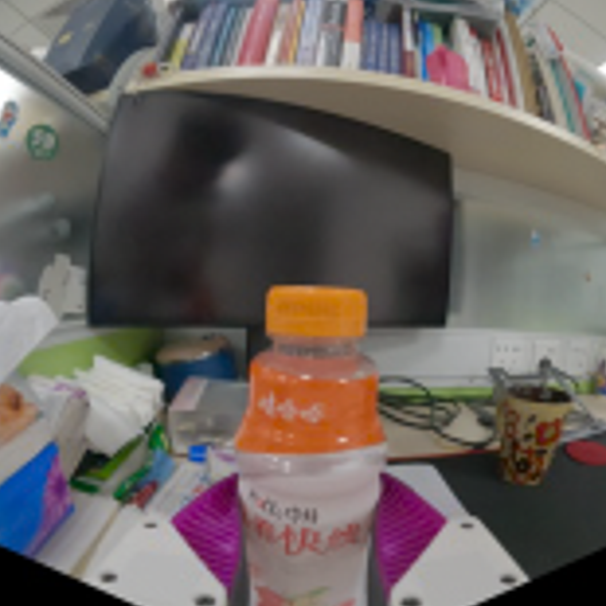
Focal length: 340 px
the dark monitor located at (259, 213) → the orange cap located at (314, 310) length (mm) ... 377
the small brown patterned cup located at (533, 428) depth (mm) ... 280
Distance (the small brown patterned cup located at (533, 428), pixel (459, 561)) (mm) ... 301
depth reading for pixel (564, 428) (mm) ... 426
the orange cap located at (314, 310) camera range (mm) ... 99
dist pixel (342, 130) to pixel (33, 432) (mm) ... 530
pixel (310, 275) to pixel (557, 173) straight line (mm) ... 549
